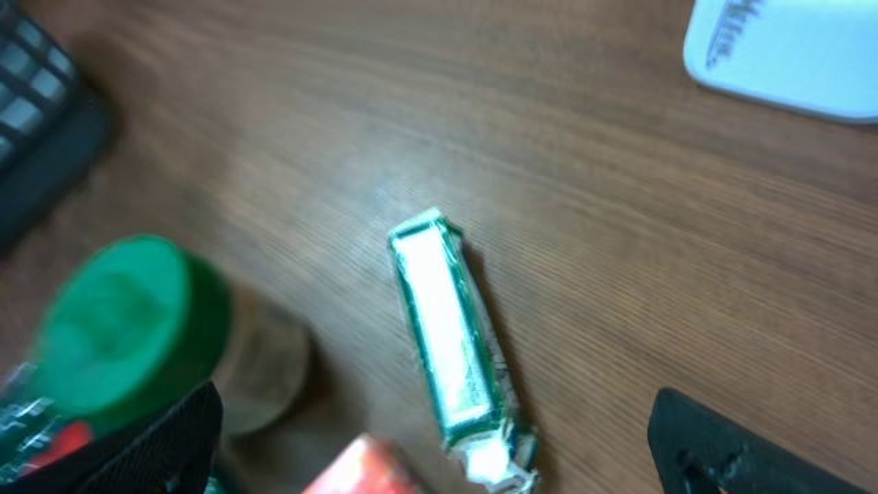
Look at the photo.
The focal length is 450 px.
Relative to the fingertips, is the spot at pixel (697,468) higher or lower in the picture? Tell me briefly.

In the picture, the spot at pixel (697,468) appears lower than the fingertips.

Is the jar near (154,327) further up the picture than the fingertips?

Yes.

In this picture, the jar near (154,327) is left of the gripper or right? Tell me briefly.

The side of the gripper that the jar near (154,327) is on is the left.

